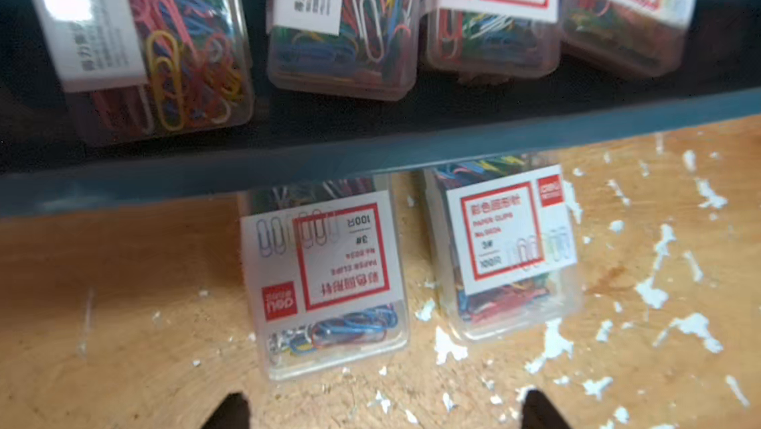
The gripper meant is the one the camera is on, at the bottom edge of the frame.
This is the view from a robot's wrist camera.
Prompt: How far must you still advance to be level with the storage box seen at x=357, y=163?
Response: 0.030 metres

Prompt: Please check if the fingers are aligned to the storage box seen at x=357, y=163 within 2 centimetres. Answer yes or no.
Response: no

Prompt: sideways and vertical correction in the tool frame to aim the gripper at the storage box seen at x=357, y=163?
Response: left by 0.006 metres and up by 0.041 metres

